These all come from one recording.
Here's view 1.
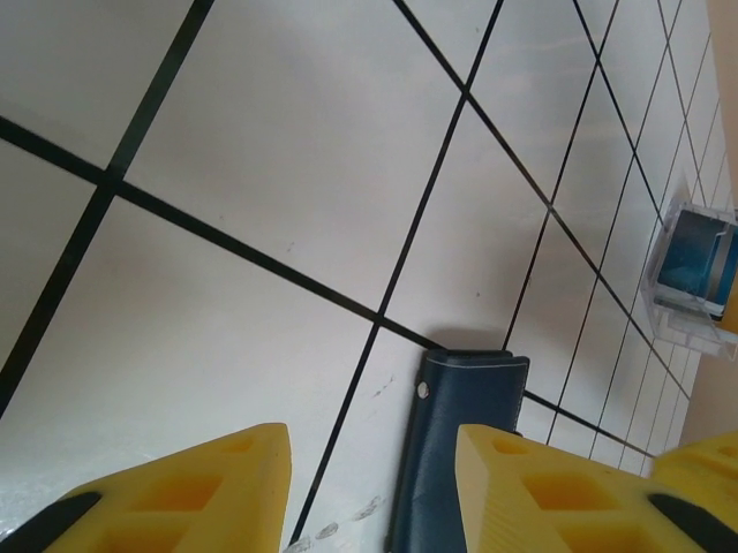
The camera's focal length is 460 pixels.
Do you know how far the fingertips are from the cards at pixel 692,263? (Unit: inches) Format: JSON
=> {"estimate_in": 16.9}
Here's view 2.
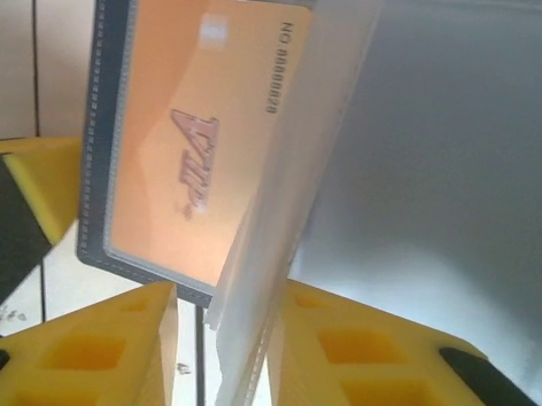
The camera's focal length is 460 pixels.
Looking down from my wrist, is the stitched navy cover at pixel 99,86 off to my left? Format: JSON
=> {"estimate": true}
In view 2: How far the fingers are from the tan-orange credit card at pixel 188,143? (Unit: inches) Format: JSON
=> {"estimate_in": 2.2}
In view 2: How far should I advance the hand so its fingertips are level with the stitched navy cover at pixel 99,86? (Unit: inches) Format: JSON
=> {"estimate_in": 2.9}
